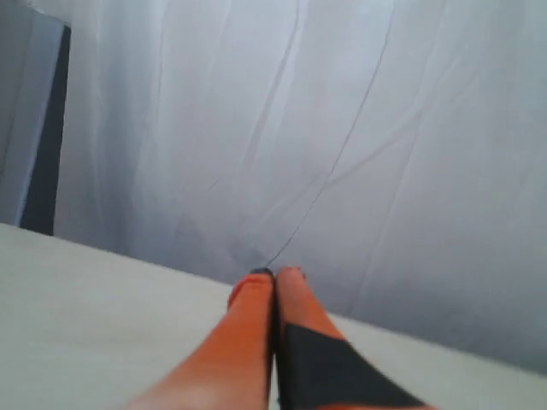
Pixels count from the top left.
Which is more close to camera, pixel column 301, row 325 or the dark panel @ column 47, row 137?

pixel column 301, row 325

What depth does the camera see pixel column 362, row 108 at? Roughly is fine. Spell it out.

eighty centimetres

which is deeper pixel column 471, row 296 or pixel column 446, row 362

pixel column 471, row 296

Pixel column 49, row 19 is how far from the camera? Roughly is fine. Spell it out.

ninety-three centimetres

